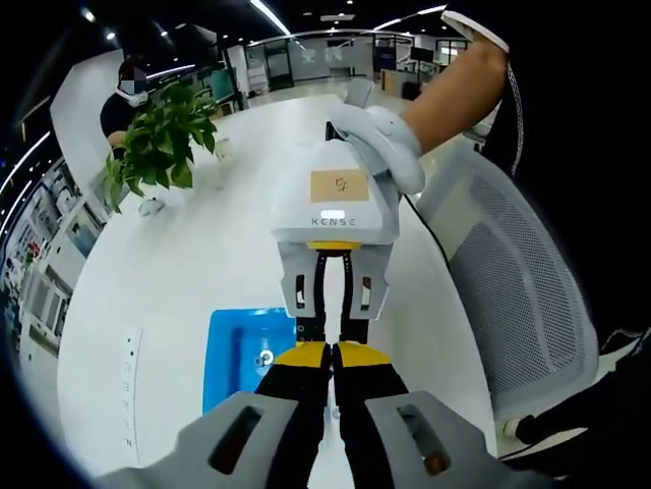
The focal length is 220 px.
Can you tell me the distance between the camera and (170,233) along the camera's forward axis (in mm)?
443

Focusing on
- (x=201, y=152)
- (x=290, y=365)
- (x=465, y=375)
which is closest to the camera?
(x=290, y=365)

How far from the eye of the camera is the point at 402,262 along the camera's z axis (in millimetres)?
335

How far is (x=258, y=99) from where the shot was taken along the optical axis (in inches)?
168.42

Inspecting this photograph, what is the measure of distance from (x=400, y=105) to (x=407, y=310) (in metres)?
4.46

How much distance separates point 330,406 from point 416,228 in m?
0.33

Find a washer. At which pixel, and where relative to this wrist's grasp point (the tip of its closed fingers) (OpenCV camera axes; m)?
(265, 357), offset (-0.089, 0.090, 0.136)

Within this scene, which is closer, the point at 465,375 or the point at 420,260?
the point at 465,375

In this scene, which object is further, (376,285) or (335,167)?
(376,285)

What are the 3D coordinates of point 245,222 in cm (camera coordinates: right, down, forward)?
(-18.0, -4.9, 43.3)

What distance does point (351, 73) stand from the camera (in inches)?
181.01

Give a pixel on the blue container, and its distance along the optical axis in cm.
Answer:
(226,372), 22.6 cm

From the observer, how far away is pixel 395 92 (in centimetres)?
381.8

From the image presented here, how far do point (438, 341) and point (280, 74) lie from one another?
6778 mm

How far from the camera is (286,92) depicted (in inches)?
172.21

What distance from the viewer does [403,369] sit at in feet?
0.75

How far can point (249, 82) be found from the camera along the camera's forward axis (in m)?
4.61

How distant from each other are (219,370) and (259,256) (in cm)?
21.0

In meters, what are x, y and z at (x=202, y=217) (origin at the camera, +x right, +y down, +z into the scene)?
(-0.317, -0.070, 0.466)
